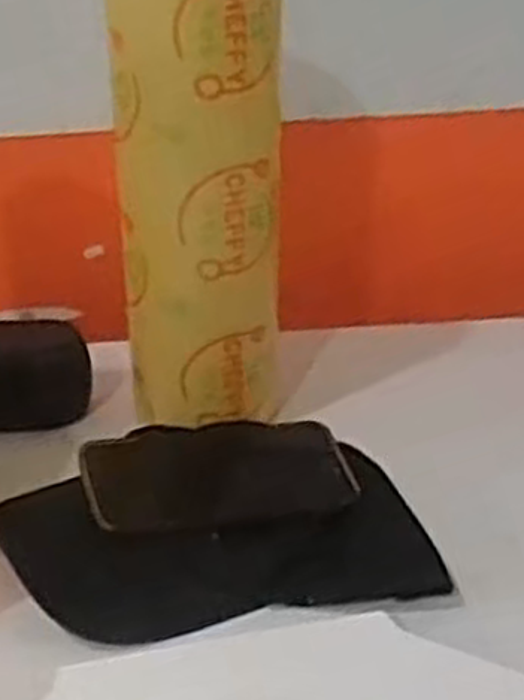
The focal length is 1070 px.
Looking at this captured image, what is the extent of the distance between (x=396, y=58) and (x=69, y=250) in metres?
0.293

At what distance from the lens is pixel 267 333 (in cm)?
70.6

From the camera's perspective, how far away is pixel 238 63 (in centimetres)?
60.5

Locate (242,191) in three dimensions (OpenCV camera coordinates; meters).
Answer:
(-0.012, -0.094, 0.650)

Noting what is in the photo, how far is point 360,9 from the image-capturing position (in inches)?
32.39

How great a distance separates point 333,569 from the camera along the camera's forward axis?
58.5 cm

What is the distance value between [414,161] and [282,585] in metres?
0.457

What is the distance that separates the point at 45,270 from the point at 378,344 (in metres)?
0.276

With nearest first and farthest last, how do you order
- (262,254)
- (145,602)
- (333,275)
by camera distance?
(145,602) → (262,254) → (333,275)

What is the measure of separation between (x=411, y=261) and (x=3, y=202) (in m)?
0.360

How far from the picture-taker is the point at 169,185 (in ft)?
2.104

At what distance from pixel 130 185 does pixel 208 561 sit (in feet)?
0.766

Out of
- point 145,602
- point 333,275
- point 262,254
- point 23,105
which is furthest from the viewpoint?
point 333,275

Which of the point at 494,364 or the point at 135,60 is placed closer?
the point at 135,60

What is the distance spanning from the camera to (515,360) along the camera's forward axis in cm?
77.8

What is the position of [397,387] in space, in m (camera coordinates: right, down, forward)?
(0.096, 0.027, 0.769)

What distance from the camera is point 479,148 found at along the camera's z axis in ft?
3.013

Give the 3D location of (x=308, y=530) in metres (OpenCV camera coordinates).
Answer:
(0.026, 0.100, 0.589)

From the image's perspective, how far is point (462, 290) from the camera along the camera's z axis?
38.62 inches

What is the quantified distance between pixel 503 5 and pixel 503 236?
203 millimetres

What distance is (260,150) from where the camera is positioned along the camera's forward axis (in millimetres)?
646

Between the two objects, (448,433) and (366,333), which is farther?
(366,333)
